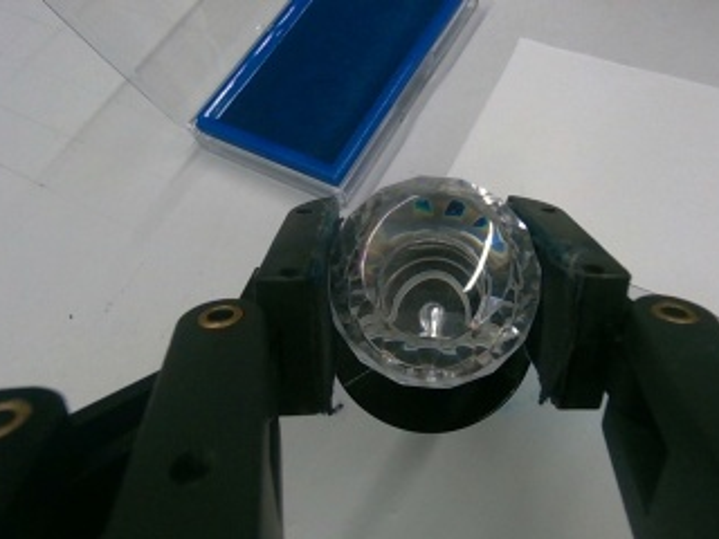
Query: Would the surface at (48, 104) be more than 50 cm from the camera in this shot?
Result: nope
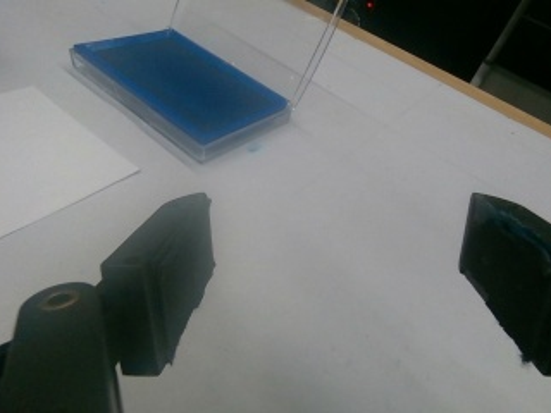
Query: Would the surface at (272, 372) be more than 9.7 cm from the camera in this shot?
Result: yep
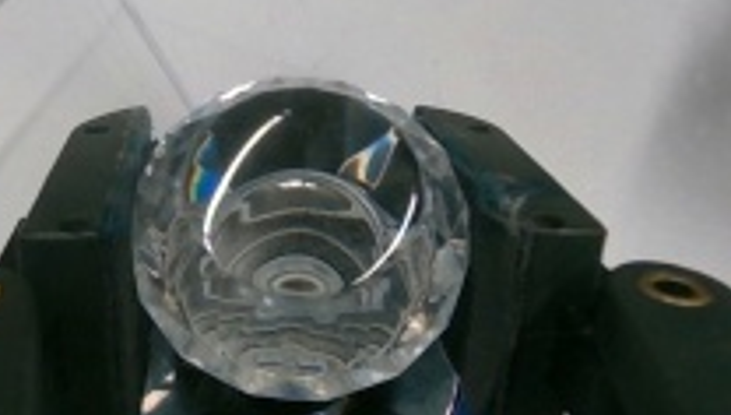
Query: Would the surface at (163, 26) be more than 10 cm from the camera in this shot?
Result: yep
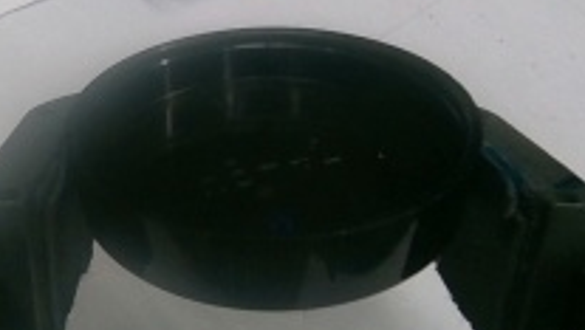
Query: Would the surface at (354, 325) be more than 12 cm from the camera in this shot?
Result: yep
